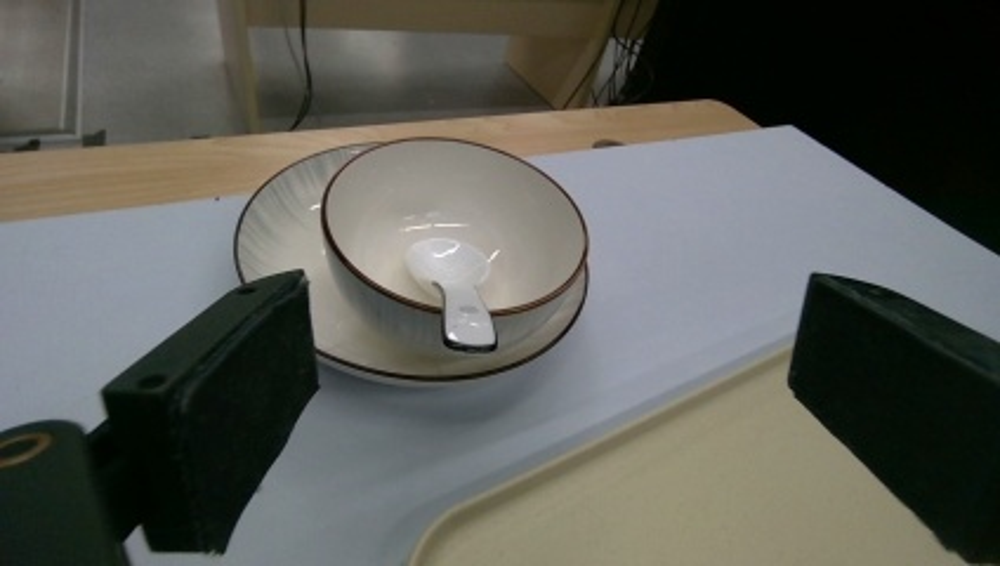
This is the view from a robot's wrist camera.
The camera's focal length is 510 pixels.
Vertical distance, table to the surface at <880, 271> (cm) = 0
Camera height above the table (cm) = 21
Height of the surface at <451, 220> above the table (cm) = 4
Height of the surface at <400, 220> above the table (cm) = 4
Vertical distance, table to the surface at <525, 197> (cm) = 6
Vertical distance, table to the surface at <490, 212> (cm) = 5
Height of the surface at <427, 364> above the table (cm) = 3
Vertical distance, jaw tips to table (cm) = 13
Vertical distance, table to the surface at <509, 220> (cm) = 5
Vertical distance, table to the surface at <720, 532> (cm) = 0
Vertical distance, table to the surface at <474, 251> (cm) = 4
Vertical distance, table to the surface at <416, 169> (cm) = 6
